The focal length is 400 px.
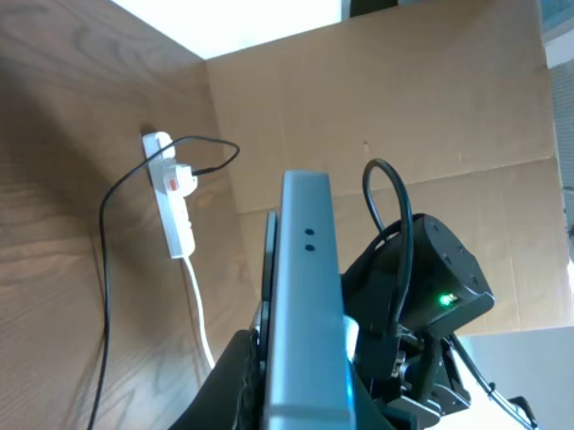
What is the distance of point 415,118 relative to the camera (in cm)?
97.4

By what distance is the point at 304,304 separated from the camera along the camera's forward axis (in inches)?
3.19

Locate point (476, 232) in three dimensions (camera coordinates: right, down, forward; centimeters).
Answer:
(46.5, 4.4, 99.5)

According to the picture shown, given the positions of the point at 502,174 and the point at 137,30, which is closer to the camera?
the point at 137,30

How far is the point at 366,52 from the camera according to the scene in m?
0.96

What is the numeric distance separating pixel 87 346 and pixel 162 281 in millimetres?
196

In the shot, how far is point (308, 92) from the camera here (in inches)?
39.80

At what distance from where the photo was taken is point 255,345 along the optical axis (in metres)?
0.09

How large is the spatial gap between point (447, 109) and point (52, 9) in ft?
2.69

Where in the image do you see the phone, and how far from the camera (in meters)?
[304, 299], 0.082 meters

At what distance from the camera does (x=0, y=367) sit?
1.056ft

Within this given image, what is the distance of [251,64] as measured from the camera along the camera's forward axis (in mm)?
1023

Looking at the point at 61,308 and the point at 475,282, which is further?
the point at 61,308

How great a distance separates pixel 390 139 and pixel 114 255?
2.370 feet

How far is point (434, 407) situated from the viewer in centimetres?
28.0

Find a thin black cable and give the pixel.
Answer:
(107, 299)

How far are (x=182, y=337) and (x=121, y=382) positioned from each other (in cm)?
17.8

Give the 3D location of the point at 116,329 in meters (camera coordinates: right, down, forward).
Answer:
(-0.208, 0.140, 0.485)

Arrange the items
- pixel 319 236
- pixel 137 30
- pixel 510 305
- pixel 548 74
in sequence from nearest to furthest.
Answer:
1. pixel 319 236
2. pixel 137 30
3. pixel 548 74
4. pixel 510 305

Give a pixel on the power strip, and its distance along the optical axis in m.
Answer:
(172,213), 0.646 m
